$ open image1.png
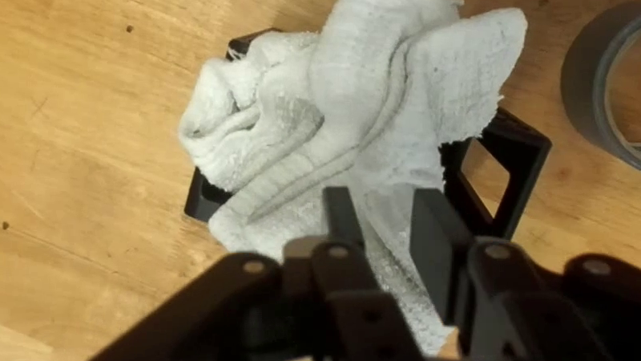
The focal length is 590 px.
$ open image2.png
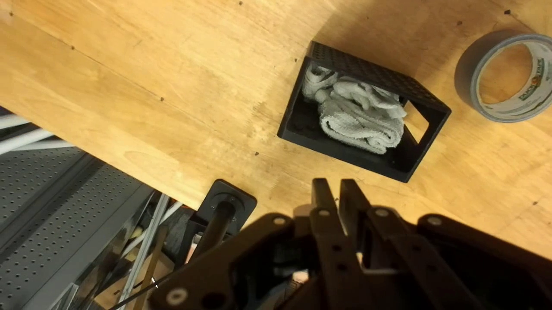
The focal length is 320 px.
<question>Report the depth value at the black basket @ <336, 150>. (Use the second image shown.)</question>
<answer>30.3 cm</answer>
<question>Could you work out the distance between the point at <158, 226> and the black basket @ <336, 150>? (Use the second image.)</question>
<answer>148.8 cm</answer>
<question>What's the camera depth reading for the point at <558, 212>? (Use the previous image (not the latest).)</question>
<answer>38.5 cm</answer>
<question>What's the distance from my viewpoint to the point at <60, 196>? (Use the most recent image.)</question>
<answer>100.8 cm</answer>
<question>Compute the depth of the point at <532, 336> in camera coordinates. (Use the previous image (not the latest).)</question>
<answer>9.7 cm</answer>
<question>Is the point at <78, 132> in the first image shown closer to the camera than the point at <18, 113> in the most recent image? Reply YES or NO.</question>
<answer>YES</answer>
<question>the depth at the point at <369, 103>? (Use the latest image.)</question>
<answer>31.5 cm</answer>
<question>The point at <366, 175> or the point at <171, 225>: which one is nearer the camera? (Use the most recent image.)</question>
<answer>the point at <366, 175></answer>
